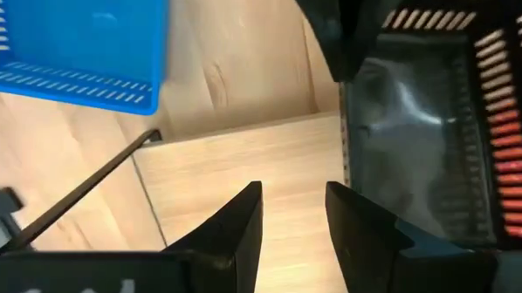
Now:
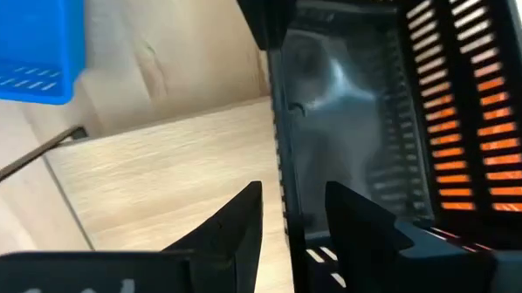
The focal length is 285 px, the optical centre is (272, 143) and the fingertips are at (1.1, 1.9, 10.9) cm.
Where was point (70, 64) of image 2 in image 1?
[157, 80]
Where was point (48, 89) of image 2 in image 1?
[139, 101]
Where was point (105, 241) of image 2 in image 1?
[174, 229]
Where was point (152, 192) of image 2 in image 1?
[217, 191]
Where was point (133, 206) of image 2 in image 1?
[199, 201]
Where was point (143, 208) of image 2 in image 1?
[207, 204]
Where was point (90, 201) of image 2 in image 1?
[165, 195]
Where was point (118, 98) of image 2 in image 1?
[187, 106]
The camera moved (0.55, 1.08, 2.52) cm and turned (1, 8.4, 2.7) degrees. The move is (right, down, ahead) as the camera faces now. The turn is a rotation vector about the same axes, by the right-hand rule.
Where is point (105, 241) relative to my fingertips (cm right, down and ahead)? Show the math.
Same point in image 1: (174, 229)
Lens distortion: small, but the parallax is too slight for a reliable depth
Depth: about 20.4 cm
Right of the camera: about -12.1 cm
Down from the camera: about 7.1 cm
Offset = (right, down, depth) - fingertips = (-12.1, 7.1, 20.4) - (1.1, 1.9, 10.9) = (-13.2, 5.2, 9.5) cm
If I closed now, would that point be between the fingertips? no
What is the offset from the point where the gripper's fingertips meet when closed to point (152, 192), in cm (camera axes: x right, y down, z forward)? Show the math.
Same point in image 1: (217, 191)
Lens distortion: small, but the parallax is too slight for a reliable depth
Depth: about 20.1 cm
Right of the camera = (x - centre x) * depth / focal length = (152 - 272) * 20.1 / 285 = -8.5 cm
Down from the camera = (y - centre y) * depth / focal length = (192 - 143) * 20.1 / 285 = 3.5 cm
Offset = (right, down, depth) - fingertips = (-8.5, 3.5, 20.1) - (1.1, 1.9, 10.9) = (-9.6, 1.6, 9.2) cm
If I closed now, would that point be between the fingertips? no
